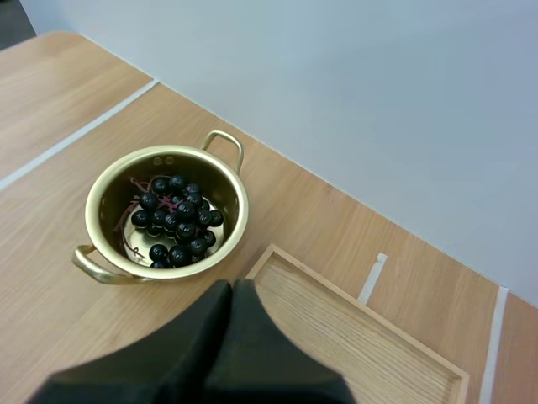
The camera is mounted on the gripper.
> Can I get the width of the pot? Roughly is fine. Don't use digits.
sixteen centimetres
